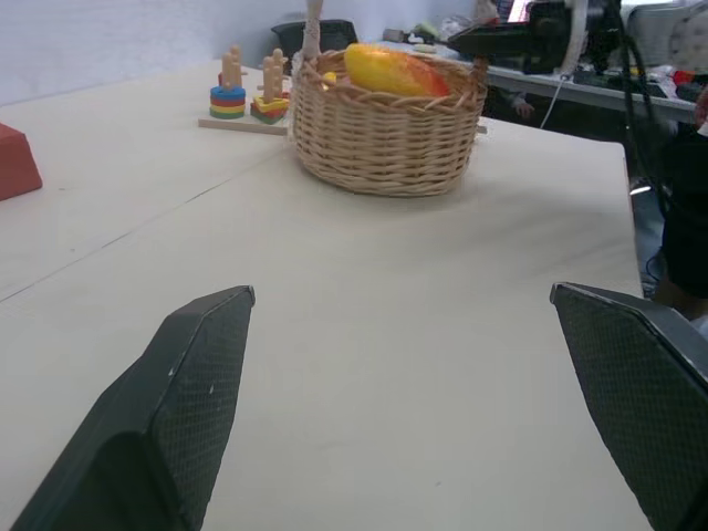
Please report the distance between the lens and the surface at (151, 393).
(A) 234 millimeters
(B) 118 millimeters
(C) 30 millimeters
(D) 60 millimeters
(D)
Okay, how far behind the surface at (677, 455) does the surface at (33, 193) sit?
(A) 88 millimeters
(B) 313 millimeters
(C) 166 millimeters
(B)
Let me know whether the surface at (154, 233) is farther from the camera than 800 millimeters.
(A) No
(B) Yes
(A)
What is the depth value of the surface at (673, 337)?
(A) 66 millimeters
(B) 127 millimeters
(A)
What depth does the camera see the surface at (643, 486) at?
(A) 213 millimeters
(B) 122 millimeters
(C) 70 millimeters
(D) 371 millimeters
(C)
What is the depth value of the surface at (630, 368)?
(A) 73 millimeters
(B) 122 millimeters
(A)
